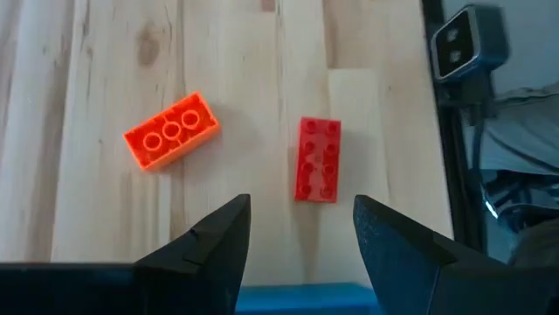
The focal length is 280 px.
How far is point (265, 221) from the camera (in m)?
0.22
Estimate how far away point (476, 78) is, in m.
0.21
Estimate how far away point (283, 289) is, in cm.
20.3
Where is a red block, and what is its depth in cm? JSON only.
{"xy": [318, 159], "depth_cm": 21.3}
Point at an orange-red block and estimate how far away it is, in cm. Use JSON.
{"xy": [170, 143], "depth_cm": 21.3}
